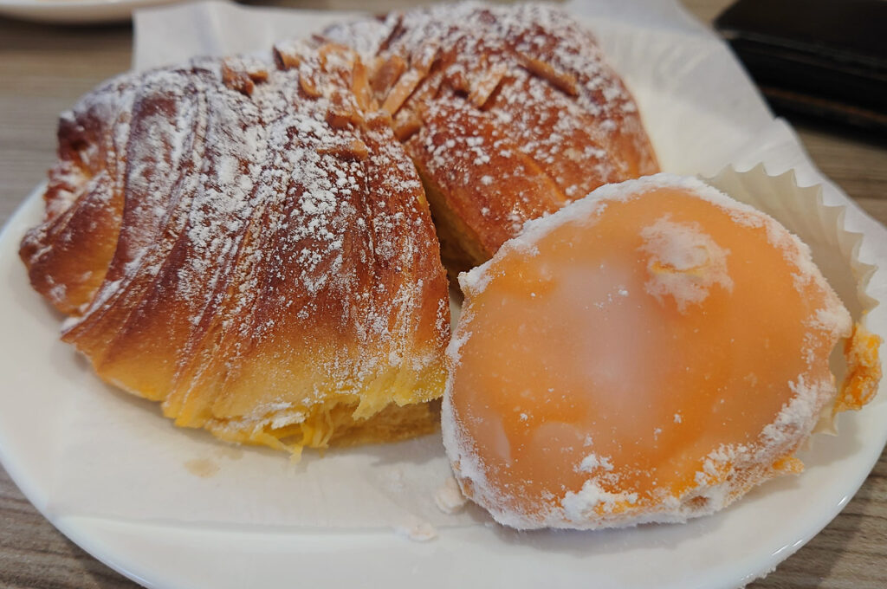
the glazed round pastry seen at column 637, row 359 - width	7.0 cm
